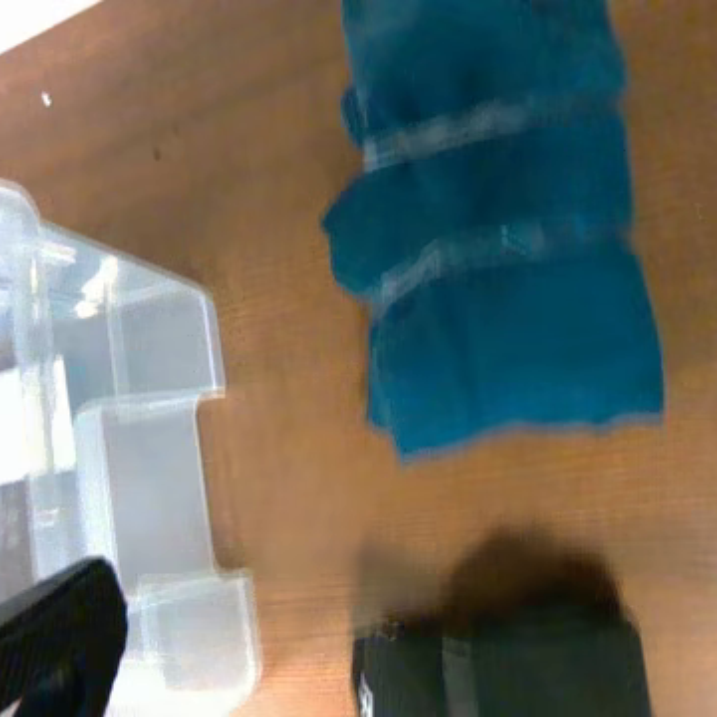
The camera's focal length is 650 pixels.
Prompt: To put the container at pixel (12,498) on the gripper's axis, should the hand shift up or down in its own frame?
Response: Down.

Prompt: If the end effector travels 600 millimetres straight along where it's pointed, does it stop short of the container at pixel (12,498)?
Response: No.

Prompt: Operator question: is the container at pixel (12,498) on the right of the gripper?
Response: No.

